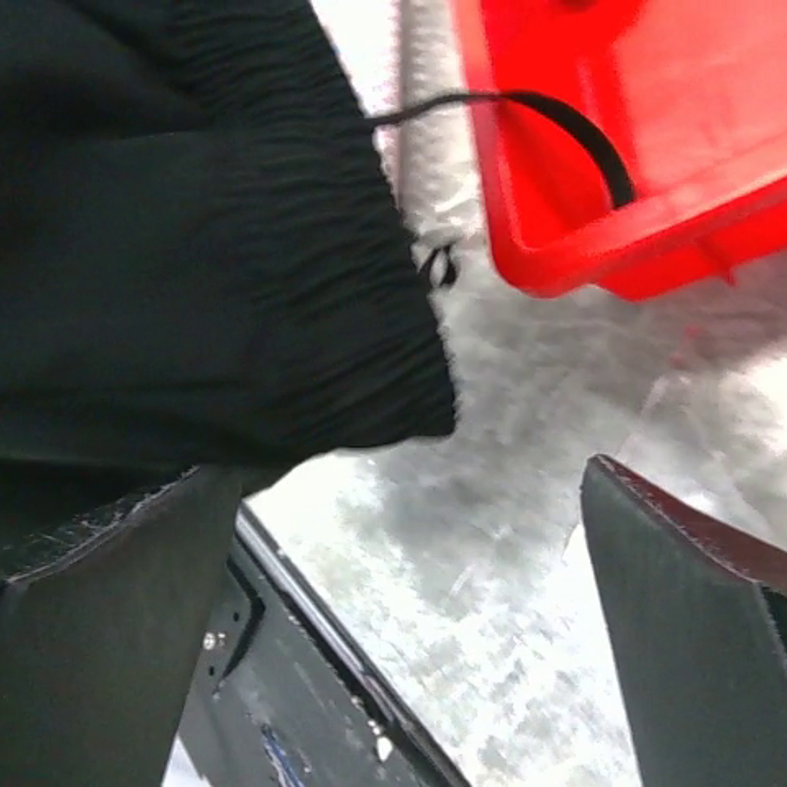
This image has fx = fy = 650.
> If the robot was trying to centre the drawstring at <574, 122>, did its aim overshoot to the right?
no
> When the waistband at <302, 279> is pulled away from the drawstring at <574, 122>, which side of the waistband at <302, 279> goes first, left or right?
left
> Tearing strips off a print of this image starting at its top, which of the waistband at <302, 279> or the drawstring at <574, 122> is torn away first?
the drawstring
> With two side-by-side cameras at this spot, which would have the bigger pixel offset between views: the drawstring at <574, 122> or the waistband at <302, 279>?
the waistband
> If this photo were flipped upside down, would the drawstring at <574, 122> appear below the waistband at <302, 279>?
yes
